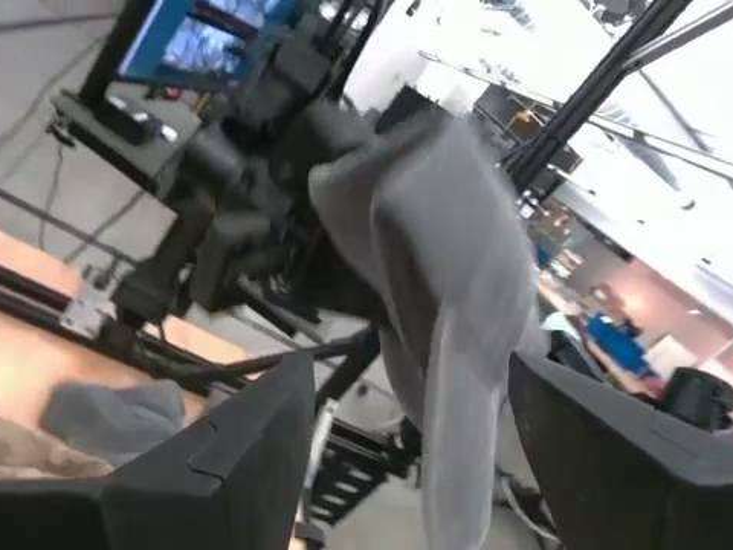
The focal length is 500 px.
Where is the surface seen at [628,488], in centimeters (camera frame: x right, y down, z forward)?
(3.5, 2.9, 6.6)

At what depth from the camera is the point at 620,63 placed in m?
0.701

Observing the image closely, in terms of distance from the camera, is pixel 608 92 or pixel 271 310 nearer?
pixel 608 92

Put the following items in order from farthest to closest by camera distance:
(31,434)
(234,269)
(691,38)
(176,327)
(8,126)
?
(8,126) > (176,327) > (691,38) > (31,434) > (234,269)

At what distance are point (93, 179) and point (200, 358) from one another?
2.675 meters

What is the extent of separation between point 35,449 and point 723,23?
0.867 meters

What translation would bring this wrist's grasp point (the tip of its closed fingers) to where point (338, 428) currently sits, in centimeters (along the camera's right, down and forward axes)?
(-6.6, 29.0, 88.5)

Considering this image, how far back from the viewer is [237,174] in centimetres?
34.0

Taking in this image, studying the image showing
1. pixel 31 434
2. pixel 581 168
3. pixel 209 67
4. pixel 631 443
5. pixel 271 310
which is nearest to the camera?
pixel 631 443

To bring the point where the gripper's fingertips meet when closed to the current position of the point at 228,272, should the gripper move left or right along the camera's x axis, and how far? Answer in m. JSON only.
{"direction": "left", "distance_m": 0.082}

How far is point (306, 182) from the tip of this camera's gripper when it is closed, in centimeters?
22.9

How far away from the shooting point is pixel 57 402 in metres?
0.611

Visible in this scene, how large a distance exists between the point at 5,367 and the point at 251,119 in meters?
0.546

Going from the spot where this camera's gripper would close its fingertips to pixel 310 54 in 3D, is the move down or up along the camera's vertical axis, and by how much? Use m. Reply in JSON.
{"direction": "up", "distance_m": 0.177}

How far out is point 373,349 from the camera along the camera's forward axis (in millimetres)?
857

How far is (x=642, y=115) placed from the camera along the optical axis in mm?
4421

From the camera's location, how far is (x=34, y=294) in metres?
0.751

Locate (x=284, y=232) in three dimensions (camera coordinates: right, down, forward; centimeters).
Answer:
(-5.1, -2.6, 30.7)

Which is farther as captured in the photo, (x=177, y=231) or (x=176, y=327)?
(x=176, y=327)

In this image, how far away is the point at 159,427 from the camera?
65.9 centimetres

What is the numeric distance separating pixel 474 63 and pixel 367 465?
516.5 cm

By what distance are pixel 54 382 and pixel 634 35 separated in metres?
0.940

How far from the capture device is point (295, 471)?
0.088 m

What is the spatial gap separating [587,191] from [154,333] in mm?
5454

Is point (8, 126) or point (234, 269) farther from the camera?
point (8, 126)

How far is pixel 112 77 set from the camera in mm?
1018

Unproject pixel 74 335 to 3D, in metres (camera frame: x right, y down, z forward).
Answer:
(-0.449, 0.093, 0.745)
